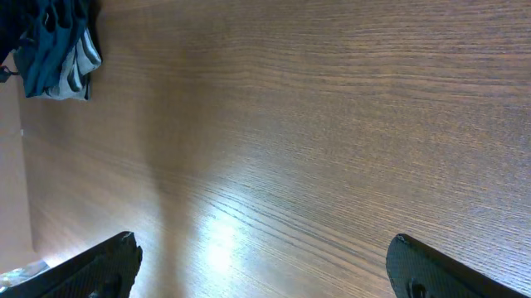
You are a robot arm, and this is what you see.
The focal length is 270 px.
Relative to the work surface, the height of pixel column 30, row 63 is 6.7 cm.
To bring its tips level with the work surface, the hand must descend 17.7 cm.
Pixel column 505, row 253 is 0.0 cm above the work surface.
